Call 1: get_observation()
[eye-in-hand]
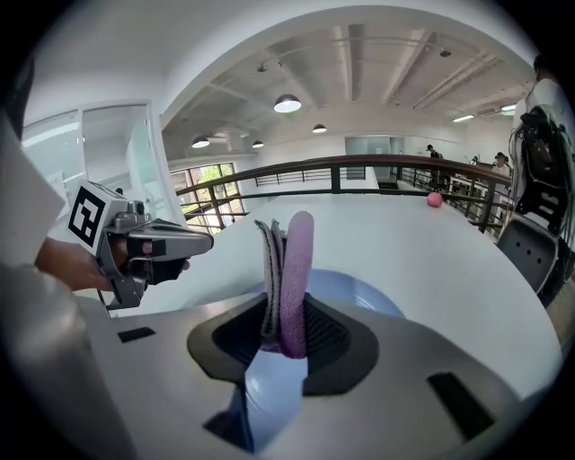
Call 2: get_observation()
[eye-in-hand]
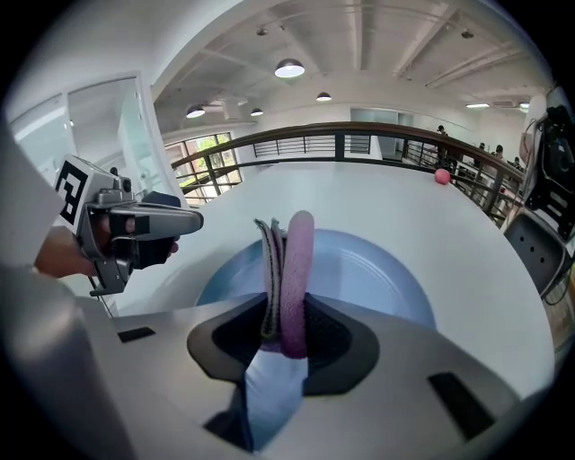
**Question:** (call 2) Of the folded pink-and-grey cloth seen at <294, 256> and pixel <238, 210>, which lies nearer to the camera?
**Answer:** the folded pink-and-grey cloth seen at <294, 256>

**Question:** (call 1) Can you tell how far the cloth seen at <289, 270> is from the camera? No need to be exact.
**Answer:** about 10 centimeters

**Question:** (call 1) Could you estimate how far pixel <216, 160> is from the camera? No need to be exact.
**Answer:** about 502 centimeters

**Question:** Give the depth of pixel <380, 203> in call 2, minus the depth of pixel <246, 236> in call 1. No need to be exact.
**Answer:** -15 centimeters

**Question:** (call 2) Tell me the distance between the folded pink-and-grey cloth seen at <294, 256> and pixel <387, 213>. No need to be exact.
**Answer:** about 31 centimeters

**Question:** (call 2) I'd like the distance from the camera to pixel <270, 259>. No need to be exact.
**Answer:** about 11 centimeters

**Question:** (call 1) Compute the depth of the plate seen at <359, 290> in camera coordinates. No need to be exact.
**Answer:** about 18 centimeters

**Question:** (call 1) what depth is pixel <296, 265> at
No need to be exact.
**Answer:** about 10 centimeters

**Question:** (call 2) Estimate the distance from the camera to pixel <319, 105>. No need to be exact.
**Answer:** about 437 centimeters

